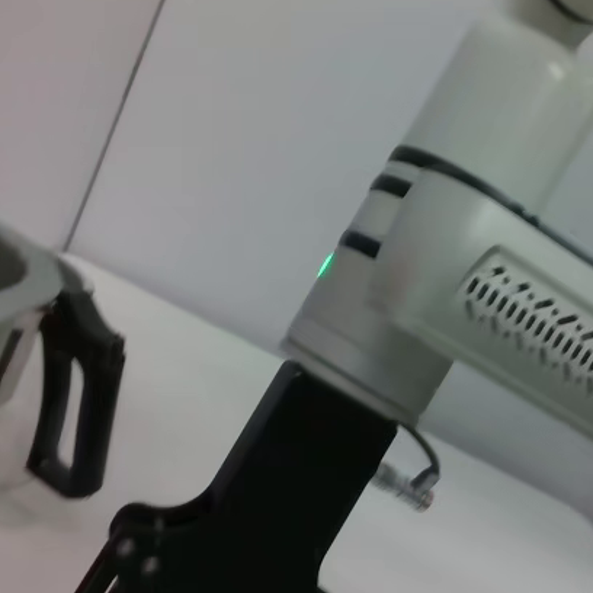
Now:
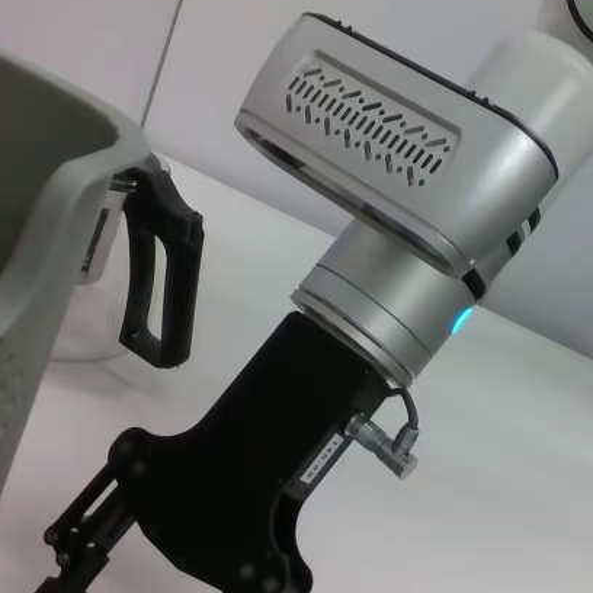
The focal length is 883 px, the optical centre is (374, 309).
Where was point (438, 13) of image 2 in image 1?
[376, 139]
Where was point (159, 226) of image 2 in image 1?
[77, 348]
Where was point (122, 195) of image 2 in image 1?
[39, 316]
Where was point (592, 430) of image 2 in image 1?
[525, 563]
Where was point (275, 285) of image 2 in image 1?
[201, 404]
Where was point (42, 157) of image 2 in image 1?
out of view
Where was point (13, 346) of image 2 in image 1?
out of view
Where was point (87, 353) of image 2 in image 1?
out of view
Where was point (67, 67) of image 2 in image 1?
out of view
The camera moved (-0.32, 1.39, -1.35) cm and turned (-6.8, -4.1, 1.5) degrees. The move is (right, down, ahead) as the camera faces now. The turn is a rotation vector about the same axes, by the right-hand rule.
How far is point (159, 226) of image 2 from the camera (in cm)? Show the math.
In image 1: (77, 348)
Lens distortion: small
With the camera's turn undone = (77, 348) rotated by (6.8, 4.1, -1.5) degrees = (145, 250)
Parallax in y = 250 - 226 = 24 px
Pixels from centre = 250 - 309 = -59 px
Depth = (focal length × move down - pixels from centre × move ahead) / parallax = (883 × 1.39 - (-59) × (-1.35)) / 24 = (1227.37 - 79.65) / 24 = 1147.72 / 24 = 47.8 cm
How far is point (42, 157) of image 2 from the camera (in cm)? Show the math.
In image 1: out of view, so can't triangulate
Estimated depth ≈ 30.5 cm
